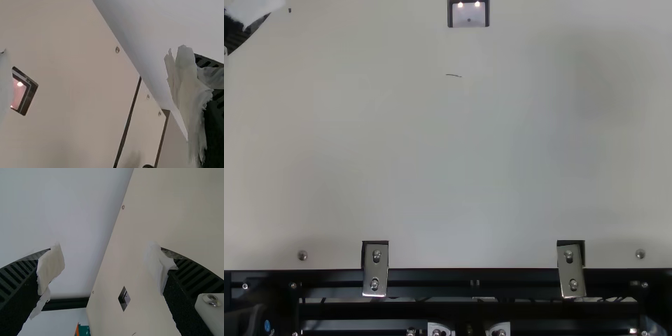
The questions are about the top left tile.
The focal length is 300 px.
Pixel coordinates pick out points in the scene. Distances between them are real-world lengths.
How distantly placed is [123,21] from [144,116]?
0.331m

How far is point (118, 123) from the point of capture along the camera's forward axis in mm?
746

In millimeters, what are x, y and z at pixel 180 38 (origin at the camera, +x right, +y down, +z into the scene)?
(149, -101, 656)

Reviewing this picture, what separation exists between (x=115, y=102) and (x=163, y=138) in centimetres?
43.5

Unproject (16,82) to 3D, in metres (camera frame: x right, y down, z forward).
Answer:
(-0.135, -0.003, 0.430)

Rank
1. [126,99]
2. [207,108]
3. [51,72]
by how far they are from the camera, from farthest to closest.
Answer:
[126,99], [51,72], [207,108]

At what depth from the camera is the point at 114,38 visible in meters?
0.669

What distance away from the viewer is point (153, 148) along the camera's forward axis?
1019mm

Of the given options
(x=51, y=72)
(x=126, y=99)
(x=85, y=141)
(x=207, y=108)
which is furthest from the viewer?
(x=126, y=99)

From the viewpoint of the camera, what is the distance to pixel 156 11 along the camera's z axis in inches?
23.85

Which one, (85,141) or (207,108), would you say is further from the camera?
(85,141)

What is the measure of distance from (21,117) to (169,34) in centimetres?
36.8

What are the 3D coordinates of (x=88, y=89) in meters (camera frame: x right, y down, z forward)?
(-0.048, 0.010, 0.604)

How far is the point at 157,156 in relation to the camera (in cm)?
106.0

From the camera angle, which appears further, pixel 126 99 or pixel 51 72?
pixel 126 99

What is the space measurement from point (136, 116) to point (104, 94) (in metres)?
0.207

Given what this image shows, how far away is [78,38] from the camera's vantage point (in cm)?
55.2

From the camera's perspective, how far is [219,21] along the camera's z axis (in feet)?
1.872

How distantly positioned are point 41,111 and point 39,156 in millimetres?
76

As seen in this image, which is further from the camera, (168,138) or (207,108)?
(168,138)

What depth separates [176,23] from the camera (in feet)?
2.022

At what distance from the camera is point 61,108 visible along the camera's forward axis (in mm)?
537

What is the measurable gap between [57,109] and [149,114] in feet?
1.510
